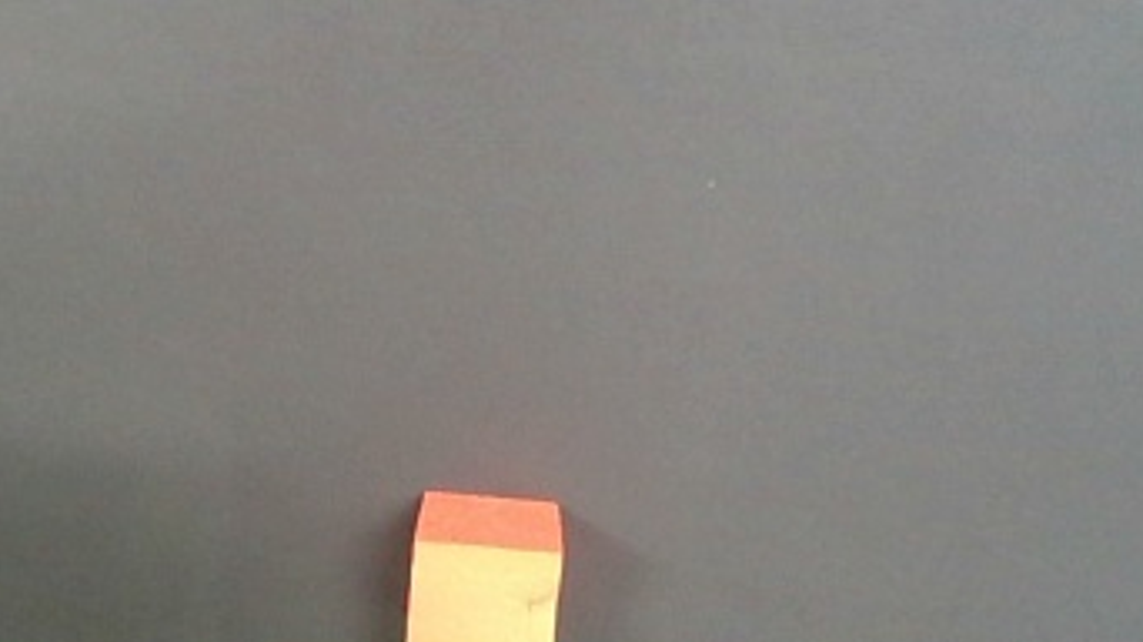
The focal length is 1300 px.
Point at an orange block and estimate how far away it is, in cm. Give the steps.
Pixel: (486, 556)
Edge pixels: (413, 587), (556, 600)
Size in pixels = sqrt((556 - 413)^2 + (600 - 587)^2) = 144 px
Actual size: about 5.9 cm
Distance = focal length * actual size / size in pixels = 1300 * 5.9 / 144 = 53.3 cm
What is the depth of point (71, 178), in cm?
56.9
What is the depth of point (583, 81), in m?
0.550
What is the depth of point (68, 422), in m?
0.587
